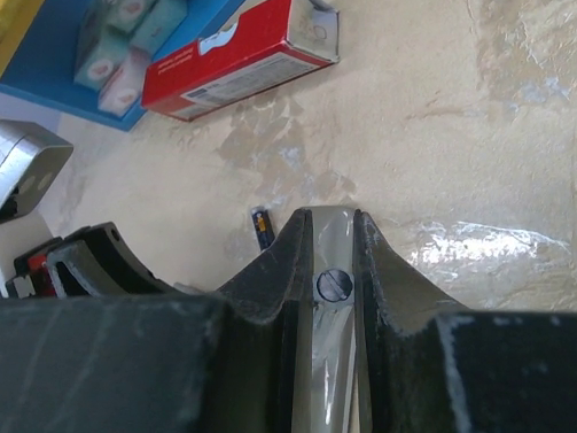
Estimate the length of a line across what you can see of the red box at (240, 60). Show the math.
Actual size: about 5.1 cm
Edge pixels: (228, 29), (254, 94)
Size in pixels = sqrt((254 - 228)^2 + (94 - 29)^2) = 70 px
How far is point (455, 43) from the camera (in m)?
0.238
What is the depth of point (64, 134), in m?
0.687
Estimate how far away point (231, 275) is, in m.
0.317
